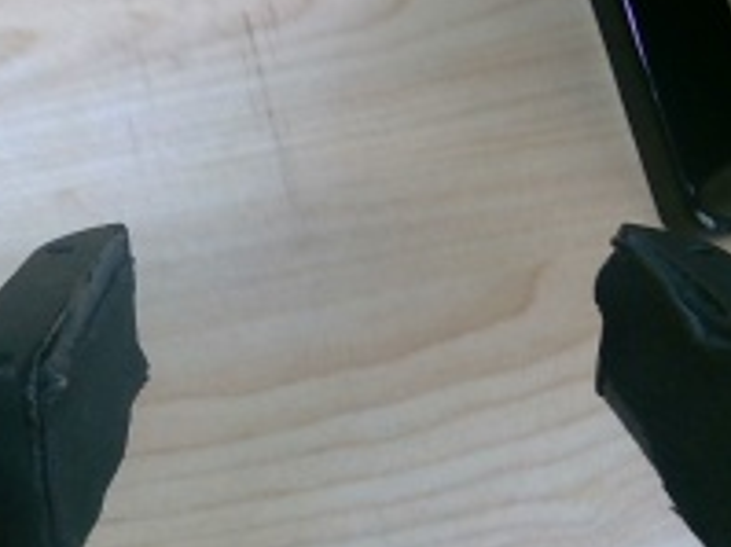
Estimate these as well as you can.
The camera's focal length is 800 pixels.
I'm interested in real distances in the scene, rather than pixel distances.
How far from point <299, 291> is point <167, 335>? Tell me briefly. approx 39 mm
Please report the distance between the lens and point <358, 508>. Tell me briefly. 216 mm, roughly.
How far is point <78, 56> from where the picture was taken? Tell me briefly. Close to 230 mm.
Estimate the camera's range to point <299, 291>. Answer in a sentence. The camera is 227 mm from point <299, 291>.
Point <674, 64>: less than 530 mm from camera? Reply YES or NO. YES.
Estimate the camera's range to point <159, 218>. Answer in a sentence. Point <159, 218> sits about 223 mm away.
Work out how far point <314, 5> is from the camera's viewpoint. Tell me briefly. Around 250 mm.
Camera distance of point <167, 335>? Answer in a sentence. It's roughly 216 mm from the lens.
